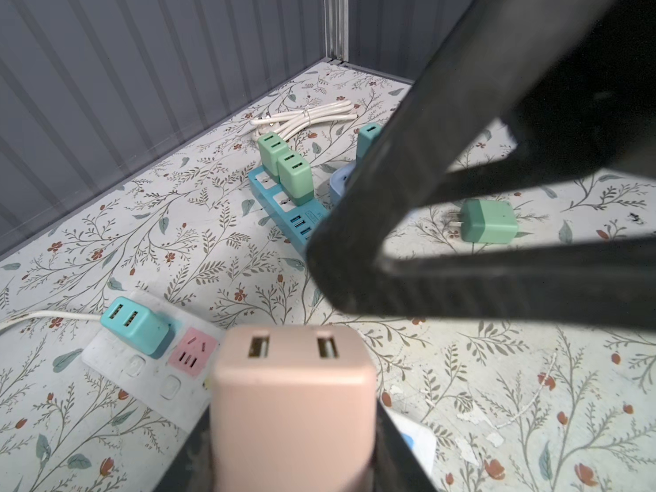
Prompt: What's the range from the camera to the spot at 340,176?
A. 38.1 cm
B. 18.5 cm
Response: A. 38.1 cm

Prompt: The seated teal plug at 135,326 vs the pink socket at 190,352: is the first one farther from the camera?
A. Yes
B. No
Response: B. No

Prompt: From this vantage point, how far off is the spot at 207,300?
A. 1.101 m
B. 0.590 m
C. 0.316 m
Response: C. 0.316 m

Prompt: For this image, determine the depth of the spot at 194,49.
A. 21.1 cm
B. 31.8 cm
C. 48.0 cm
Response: C. 48.0 cm

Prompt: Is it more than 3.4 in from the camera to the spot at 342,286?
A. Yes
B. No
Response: B. No

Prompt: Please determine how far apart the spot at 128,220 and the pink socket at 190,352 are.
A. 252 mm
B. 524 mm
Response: A. 252 mm

